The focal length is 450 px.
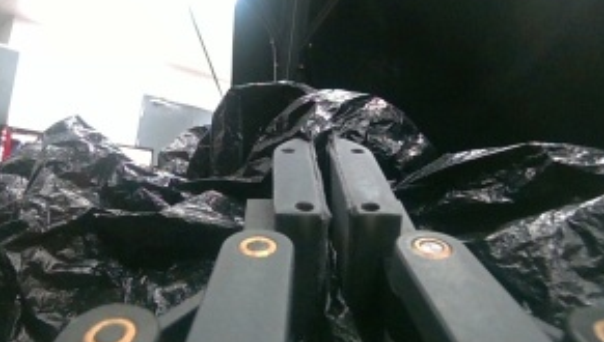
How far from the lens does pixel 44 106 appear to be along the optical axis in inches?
136.62

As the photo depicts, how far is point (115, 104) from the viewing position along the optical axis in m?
3.89

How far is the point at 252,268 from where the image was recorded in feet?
0.23

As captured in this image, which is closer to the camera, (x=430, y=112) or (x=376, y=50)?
(x=430, y=112)

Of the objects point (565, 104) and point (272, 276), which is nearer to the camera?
point (272, 276)

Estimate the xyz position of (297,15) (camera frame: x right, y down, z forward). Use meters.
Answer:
(-0.016, -0.577, 1.647)

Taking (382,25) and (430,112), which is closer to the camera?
(430,112)

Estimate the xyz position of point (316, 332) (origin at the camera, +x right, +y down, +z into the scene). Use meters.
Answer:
(0.003, 0.031, 0.088)

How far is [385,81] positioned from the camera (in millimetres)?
1471

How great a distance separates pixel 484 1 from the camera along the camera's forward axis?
1208 mm

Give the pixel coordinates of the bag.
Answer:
[90,237]

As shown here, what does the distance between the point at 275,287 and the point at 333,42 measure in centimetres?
162.5

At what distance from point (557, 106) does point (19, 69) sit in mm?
2084

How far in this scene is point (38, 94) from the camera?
343.1 centimetres

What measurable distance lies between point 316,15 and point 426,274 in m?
1.70

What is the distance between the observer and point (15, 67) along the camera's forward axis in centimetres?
189.4

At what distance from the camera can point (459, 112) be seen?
1.28 metres

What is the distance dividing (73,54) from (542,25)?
358.5 cm
